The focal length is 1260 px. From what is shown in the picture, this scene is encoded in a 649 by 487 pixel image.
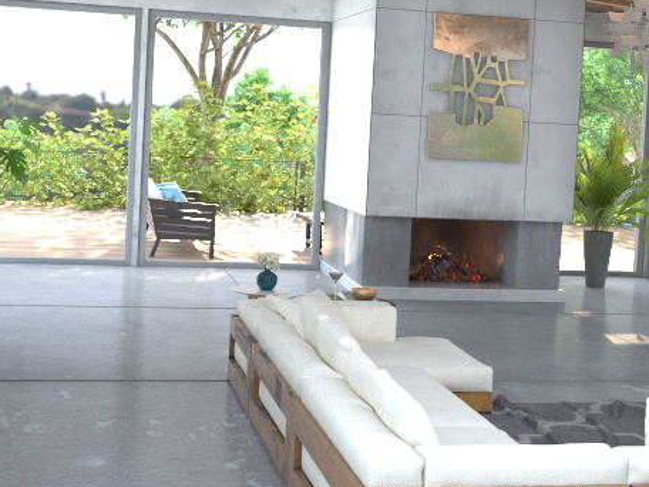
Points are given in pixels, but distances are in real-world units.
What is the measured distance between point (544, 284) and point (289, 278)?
8.52 ft

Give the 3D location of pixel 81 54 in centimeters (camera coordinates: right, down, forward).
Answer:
(-249, -195, 1309)

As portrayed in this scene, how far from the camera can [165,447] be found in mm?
6306

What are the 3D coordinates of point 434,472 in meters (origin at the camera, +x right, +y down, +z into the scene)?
(0.38, 0.77, 4.33)

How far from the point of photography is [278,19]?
1339cm

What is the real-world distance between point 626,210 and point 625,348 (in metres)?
3.99

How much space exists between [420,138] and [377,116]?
458mm

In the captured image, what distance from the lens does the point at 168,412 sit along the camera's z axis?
23.1ft

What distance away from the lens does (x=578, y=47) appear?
11.8 meters

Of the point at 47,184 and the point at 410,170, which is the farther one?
the point at 47,184

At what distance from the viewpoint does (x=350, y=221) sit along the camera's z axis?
1236 cm

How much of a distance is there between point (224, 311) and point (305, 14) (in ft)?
13.6

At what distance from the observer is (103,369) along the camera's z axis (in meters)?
8.10

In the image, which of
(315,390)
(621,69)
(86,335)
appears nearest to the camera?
(315,390)

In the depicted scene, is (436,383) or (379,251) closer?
(436,383)

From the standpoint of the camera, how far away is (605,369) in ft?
28.8

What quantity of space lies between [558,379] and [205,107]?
6.21 m

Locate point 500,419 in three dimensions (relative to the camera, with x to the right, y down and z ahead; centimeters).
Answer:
(99, 99, 714)

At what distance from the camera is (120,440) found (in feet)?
21.0

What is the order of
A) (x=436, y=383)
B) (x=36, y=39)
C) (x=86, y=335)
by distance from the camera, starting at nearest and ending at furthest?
(x=436, y=383), (x=86, y=335), (x=36, y=39)

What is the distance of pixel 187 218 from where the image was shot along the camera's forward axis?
44.2ft

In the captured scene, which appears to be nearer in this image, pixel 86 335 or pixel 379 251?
pixel 86 335

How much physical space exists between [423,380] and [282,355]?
0.85m
